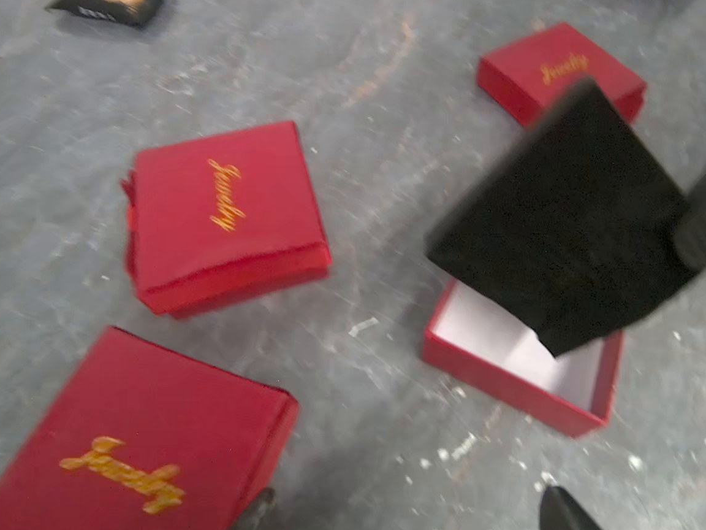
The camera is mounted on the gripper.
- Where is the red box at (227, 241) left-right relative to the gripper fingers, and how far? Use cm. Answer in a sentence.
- Centering the tool tip on the red box at (227, 241) calls for a sideways translation of 8.5 centimeters left.
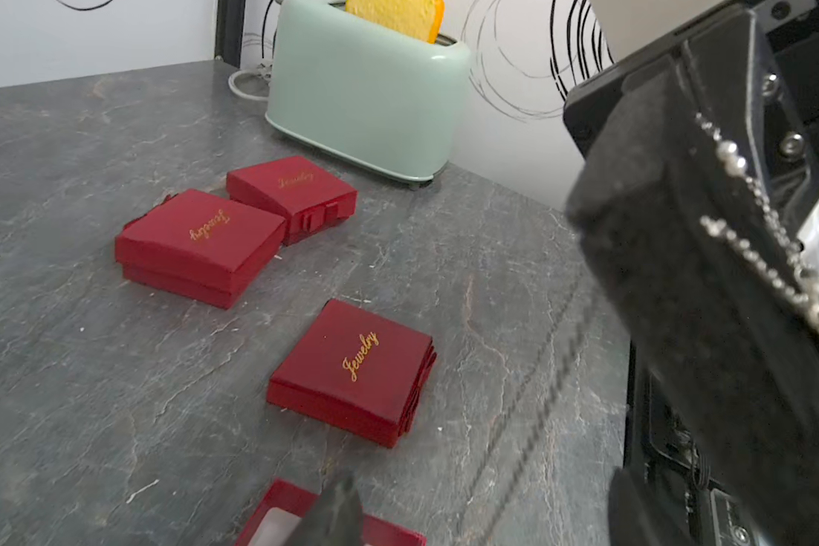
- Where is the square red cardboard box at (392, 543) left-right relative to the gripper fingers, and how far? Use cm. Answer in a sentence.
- Centering the tool tip on the square red cardboard box at (392, 543) calls for a sideways translation of 4.6 centimeters left.
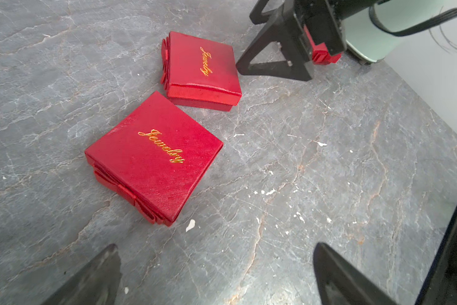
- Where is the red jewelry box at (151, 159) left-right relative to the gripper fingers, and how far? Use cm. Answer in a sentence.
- Centering the tool tip on the red jewelry box at (151, 159) calls for a sideways translation of 5.4 centimeters left.
